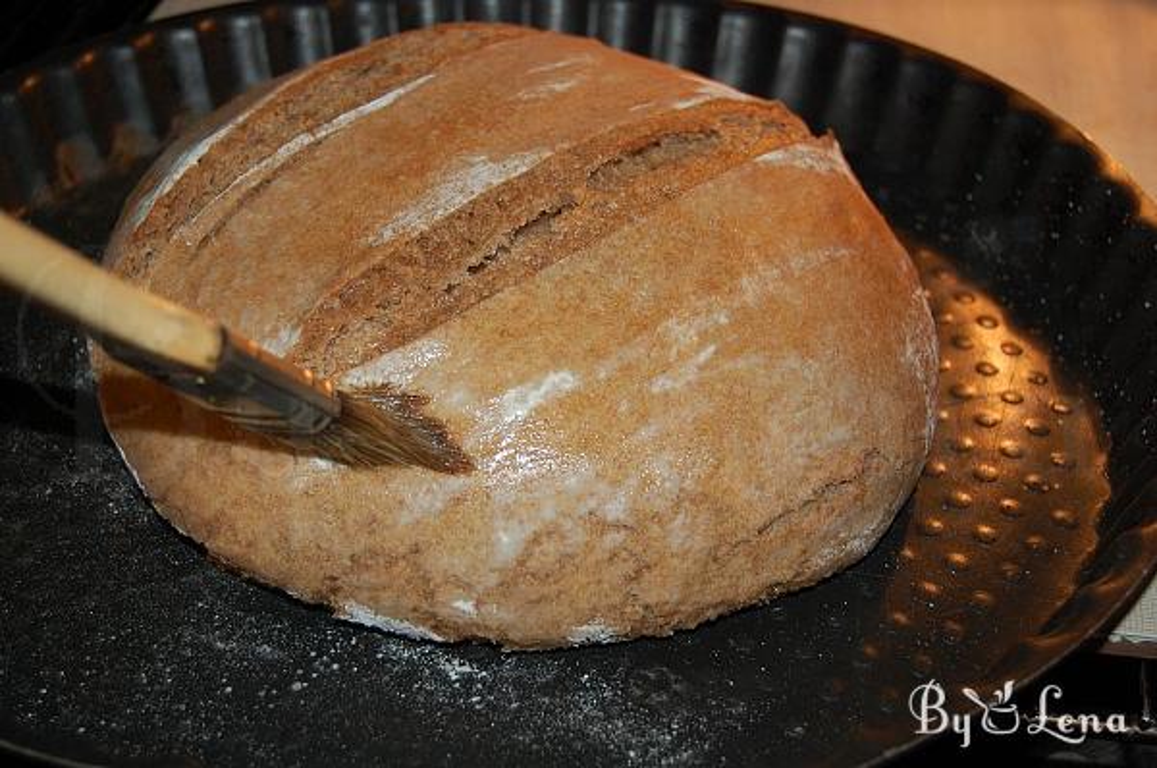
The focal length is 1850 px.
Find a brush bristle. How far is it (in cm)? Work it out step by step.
Position in the image: (386, 433)
Edge pixels: (297, 438), (469, 458)
Size in pixels = sqrt((469 - 297)^2 + (458 - 438)^2) = 173 px
Real size: about 4.1 cm
Distance from the camera = focal length * real size / size in pixels = 1850 * 4.1 / 173 = 43.8 cm
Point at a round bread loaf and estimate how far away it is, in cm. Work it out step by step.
Position in the image: (535, 338)
Edge pixels: (107, 257), (928, 402)
Size in pixels = sqrt((928 - 107)^2 + (402 - 257)^2) = 834 px
Real size: about 21.2 cm
Distance from the camera = focal length * real size / size in pixels = 1850 * 21.2 / 834 = 47.0 cm
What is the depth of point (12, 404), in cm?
54.1
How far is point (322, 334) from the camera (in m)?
0.460
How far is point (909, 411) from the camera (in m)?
0.488
